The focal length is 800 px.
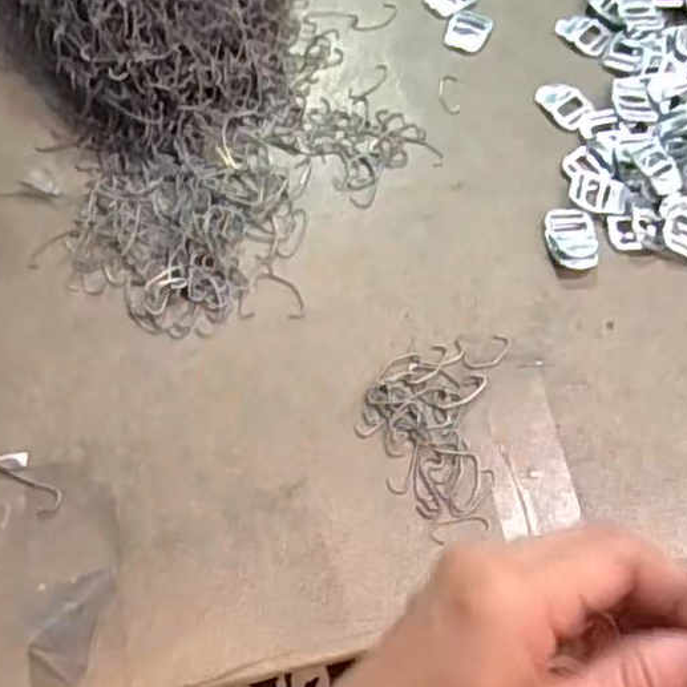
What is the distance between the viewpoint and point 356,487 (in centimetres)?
44.2

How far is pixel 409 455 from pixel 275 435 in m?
0.076

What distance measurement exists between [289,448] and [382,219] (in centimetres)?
16.3

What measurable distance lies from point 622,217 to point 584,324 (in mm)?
79

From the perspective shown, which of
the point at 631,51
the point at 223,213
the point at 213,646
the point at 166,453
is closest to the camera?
the point at 213,646

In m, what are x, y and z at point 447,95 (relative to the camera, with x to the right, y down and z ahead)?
(0.072, -0.174, 0.559)

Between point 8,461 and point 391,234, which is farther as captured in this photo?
point 391,234

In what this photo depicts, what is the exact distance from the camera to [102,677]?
399mm

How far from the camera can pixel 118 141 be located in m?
0.532

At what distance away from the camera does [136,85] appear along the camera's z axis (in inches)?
20.17

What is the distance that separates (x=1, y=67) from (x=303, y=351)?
0.309m

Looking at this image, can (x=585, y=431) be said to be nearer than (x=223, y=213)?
Yes

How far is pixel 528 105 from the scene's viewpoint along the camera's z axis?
0.554m

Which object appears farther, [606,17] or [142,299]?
[606,17]

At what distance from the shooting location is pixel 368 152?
0.538 meters

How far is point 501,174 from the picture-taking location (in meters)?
0.529

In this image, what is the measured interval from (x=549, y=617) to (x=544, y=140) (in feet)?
1.294

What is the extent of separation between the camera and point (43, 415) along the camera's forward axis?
455mm

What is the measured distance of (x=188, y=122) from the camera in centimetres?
52.6

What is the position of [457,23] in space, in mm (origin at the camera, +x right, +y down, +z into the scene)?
(84, -236, 587)

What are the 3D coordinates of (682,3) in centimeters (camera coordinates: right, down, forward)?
(24.6, -24.7, 58.1)

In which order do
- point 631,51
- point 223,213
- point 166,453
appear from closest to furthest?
point 166,453 < point 223,213 < point 631,51

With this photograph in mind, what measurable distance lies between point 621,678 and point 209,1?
0.471 meters
